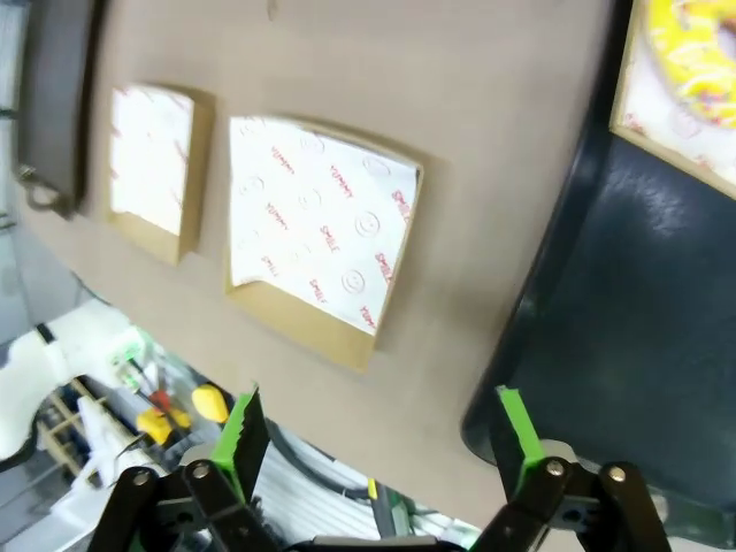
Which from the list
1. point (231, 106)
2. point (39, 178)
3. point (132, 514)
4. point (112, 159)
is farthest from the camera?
point (39, 178)

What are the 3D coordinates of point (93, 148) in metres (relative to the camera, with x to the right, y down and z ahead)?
(-0.322, -0.157, 0.387)

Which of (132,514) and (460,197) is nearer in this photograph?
(132,514)

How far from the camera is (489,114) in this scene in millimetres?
213

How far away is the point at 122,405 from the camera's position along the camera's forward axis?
791mm

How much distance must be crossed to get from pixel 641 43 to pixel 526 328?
0.551 feet

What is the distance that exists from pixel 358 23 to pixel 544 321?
0.709ft

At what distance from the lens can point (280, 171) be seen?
272 mm

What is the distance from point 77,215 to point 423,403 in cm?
48.1

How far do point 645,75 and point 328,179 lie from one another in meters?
0.199

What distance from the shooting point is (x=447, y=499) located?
318mm

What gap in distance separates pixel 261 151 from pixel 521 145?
0.162m

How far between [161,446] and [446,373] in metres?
0.660

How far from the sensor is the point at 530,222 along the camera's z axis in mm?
222

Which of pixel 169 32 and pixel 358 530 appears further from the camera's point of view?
pixel 358 530

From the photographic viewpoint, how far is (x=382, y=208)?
260 mm

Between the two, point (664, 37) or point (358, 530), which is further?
point (358, 530)

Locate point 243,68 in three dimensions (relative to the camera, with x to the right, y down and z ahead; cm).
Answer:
(-9.7, -16.1, 27.1)

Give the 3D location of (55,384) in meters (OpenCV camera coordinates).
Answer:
(-0.549, 0.171, 0.560)

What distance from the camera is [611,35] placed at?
151 millimetres

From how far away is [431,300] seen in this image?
0.879 ft

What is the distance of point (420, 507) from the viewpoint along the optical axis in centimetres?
52.3

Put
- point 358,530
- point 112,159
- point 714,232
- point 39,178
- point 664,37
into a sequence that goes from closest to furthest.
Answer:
point 664,37
point 714,232
point 112,159
point 39,178
point 358,530
